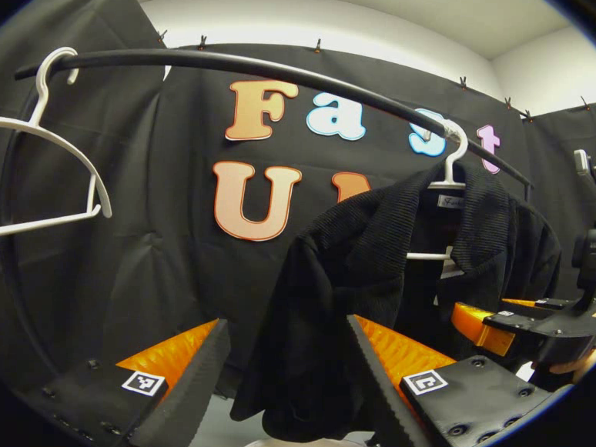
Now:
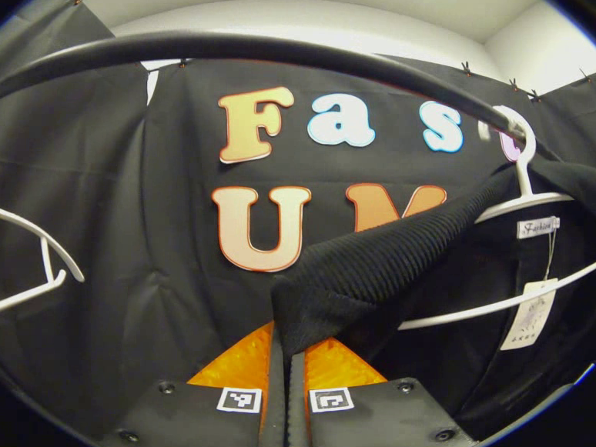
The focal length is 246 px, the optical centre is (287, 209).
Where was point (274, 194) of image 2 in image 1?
[269, 172]
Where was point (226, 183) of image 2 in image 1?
[228, 158]
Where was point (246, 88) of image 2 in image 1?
[257, 76]
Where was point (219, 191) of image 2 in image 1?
[220, 165]
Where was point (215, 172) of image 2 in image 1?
[219, 147]
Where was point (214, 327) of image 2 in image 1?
[195, 291]
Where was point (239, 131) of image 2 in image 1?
[246, 114]
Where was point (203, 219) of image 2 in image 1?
[201, 188]
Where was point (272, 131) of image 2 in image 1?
[275, 117]
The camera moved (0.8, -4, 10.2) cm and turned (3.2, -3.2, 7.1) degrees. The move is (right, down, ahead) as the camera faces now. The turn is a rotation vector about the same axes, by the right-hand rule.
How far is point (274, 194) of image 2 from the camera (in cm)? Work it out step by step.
In image 1: (269, 172)
Lens distortion: small
Without the rotation = (269, 172) rotated by (-3.2, 3.2, -7.1) degrees = (279, 188)
Shift in y = 188 - 194 = -6 px, too small to triangulate
Estimated depth ≈ 78.9 cm
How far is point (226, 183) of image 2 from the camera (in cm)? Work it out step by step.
In image 1: (228, 158)
Lens distortion: too large to triangulate
Estimated depth ≈ 82.3 cm
